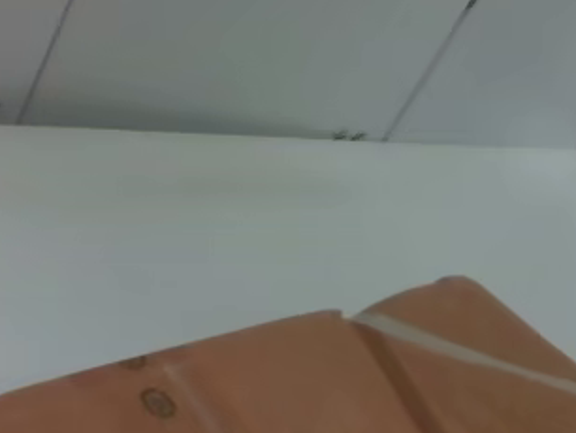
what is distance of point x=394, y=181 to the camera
38.9in.
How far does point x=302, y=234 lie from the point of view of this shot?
32.1in.
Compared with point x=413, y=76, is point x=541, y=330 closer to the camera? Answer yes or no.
Yes.
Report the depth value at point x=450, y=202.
39.5in.
